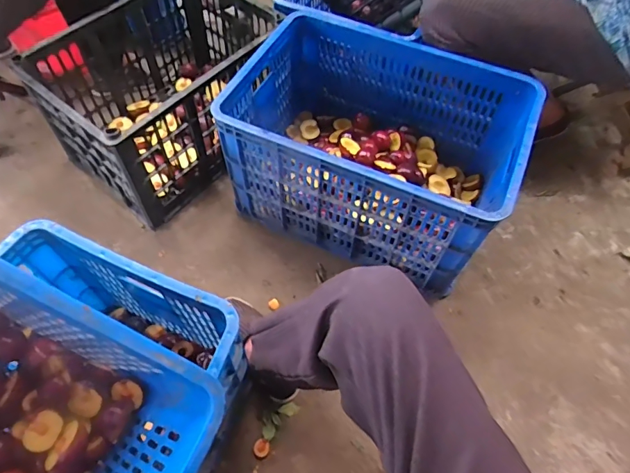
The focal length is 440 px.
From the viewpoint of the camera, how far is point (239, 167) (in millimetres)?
879

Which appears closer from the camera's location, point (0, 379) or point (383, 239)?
point (0, 379)

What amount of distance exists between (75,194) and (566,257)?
1139 millimetres

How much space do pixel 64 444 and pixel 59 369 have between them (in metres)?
0.089

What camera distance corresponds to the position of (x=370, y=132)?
3.520ft

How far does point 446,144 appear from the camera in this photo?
3.474ft

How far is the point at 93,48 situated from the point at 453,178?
2.880 ft

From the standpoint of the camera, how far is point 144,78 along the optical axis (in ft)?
3.741

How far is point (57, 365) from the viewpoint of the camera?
1.825ft

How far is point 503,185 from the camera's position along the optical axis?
2.550 feet

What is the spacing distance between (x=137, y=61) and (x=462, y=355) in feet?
3.398

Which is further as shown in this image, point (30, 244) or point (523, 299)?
point (523, 299)

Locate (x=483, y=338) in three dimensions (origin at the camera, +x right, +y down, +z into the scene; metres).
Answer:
(0.340, 0.206, 0.892)

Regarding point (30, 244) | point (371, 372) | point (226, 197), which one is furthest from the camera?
point (226, 197)

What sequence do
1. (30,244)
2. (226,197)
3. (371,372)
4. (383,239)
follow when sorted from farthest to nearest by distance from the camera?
1. (226,197)
2. (383,239)
3. (30,244)
4. (371,372)

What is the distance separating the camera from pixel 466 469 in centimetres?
40.0

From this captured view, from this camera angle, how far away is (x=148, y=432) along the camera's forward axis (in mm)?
537

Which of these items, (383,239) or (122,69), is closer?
(383,239)

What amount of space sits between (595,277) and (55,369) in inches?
40.68

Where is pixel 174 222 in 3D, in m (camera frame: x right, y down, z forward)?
(-0.334, -0.033, 1.033)

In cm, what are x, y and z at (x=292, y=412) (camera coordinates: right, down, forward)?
(-4.1, 32.4, 80.7)

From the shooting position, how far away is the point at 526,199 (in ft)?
3.499

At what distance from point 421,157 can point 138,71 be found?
0.751m
